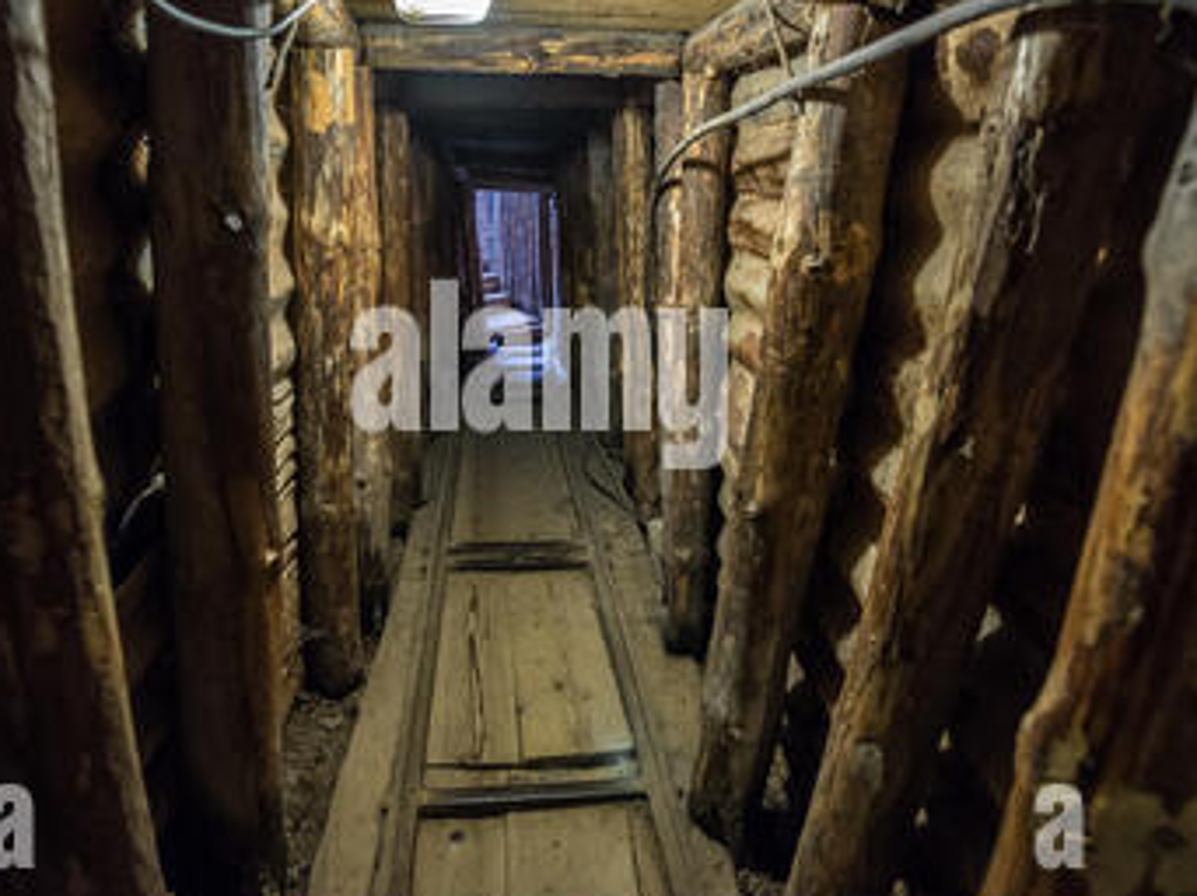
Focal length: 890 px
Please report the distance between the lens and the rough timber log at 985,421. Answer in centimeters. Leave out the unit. 123.2
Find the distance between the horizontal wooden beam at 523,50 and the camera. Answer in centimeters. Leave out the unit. 258.7
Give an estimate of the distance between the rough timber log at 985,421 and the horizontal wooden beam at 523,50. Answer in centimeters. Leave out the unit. 184.8
